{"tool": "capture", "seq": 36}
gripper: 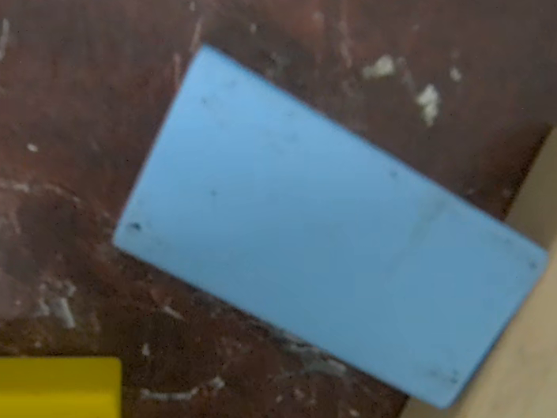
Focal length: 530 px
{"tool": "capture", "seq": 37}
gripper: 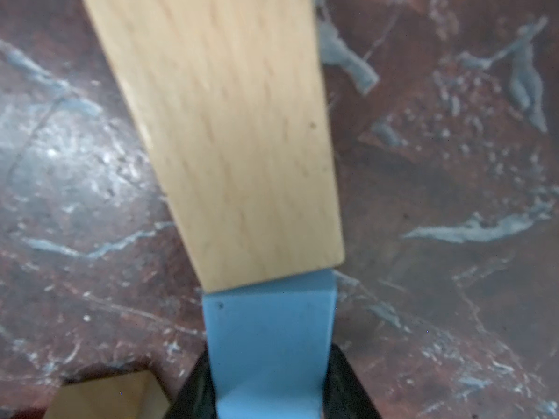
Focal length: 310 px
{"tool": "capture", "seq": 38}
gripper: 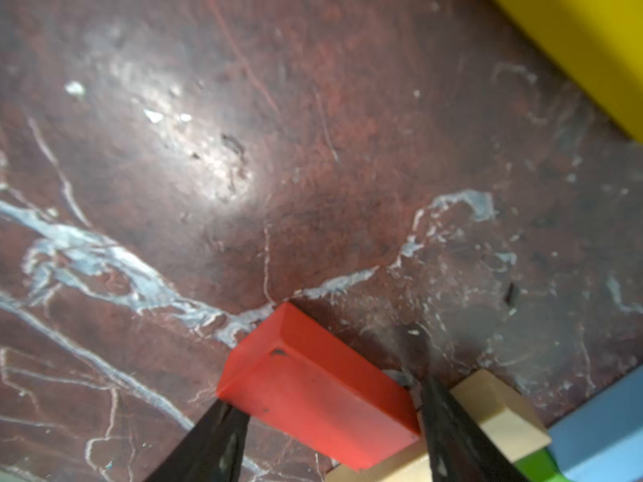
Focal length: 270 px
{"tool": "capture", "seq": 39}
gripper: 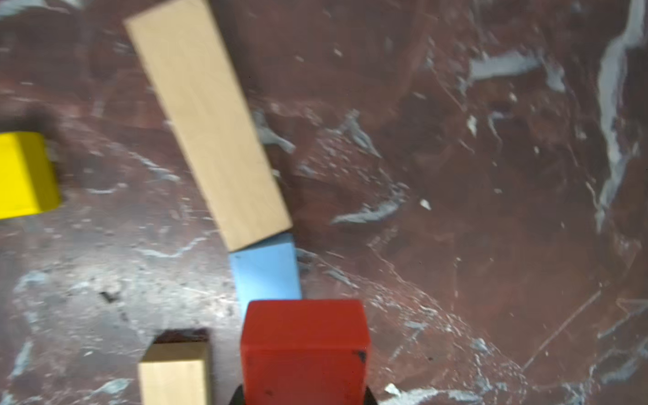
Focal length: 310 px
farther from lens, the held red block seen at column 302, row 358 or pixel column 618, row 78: Pixel column 618, row 78.
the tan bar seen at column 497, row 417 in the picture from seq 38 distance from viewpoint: 8 cm.
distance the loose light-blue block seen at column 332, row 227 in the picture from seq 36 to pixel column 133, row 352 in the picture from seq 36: 4 cm.
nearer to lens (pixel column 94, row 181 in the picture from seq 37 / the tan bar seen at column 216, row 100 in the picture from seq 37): The tan bar seen at column 216, row 100 in the picture from seq 37.
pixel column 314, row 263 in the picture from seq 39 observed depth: 15 cm.
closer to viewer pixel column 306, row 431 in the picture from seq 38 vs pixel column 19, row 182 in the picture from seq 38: Pixel column 19, row 182 in the picture from seq 38.
